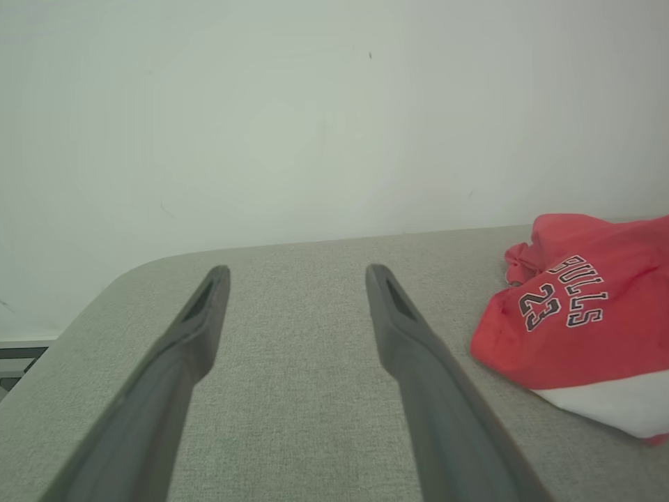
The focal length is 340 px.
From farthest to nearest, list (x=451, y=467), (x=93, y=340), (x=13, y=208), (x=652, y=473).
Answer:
(x=13, y=208)
(x=93, y=340)
(x=652, y=473)
(x=451, y=467)

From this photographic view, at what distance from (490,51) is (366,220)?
0.334 metres

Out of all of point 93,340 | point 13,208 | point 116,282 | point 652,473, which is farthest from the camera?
point 13,208

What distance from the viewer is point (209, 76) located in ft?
1.787

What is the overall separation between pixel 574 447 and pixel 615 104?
2.070ft

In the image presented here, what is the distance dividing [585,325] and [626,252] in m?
0.066

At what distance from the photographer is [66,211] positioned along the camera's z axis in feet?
2.009

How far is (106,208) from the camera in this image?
61.7 cm

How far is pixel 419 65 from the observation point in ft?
1.863

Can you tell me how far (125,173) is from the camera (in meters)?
0.593

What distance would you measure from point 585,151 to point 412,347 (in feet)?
2.388

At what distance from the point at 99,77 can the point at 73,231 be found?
0.308m

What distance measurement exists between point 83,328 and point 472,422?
1.438 feet

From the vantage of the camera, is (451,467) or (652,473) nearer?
(451,467)

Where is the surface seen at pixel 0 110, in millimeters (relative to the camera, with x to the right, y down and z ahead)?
(-595, -255, 527)

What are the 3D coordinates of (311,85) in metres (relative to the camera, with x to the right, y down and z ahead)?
(-0.040, -0.272, 0.565)

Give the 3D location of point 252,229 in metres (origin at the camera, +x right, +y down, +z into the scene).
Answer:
(-0.163, -0.043, 0.658)

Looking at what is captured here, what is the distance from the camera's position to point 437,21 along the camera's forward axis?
21.46 inches

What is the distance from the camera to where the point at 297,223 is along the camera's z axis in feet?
2.167

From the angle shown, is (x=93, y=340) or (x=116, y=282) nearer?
(x=93, y=340)

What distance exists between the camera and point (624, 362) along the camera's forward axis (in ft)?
0.776

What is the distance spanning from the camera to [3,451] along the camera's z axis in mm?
223

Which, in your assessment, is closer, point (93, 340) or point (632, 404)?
point (632, 404)
